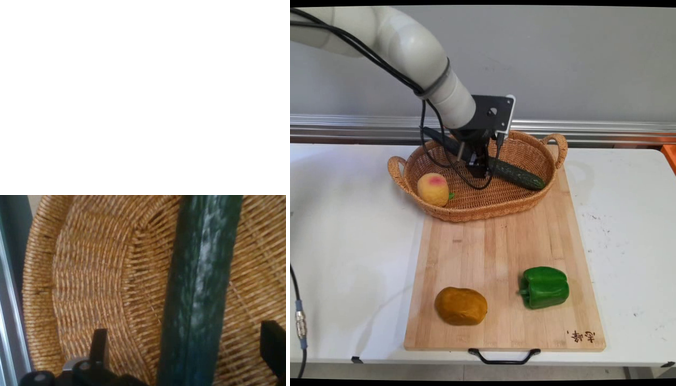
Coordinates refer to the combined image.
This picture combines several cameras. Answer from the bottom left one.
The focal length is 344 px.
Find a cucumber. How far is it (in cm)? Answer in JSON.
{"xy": [201, 278], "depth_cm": 20.1}
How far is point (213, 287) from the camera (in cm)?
20.1
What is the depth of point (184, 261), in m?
0.207
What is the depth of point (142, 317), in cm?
26.2
